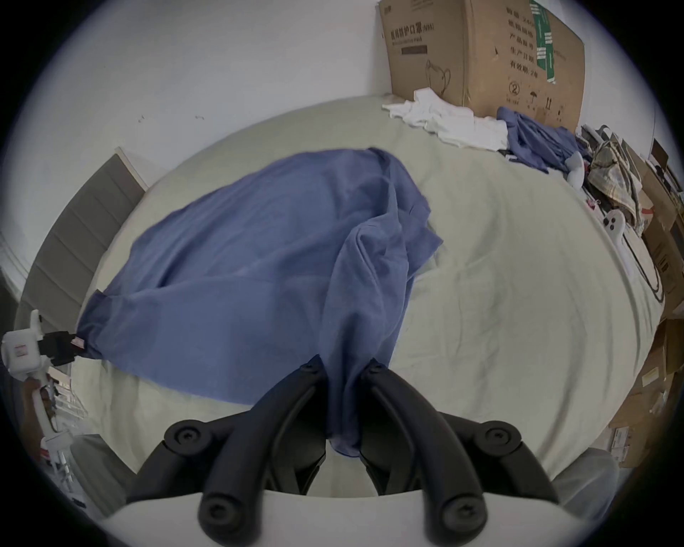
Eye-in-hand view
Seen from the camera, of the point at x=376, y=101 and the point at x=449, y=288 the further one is the point at x=376, y=101.
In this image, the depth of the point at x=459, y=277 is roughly 16.3 centimetres.
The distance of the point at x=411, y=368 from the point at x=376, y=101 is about 84.3 centimetres.
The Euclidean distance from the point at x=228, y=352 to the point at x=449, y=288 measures 20.4 centimetres.
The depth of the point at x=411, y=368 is 13.3 centimetres.
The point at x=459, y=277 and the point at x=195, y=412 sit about 28.4 centimetres from each other.
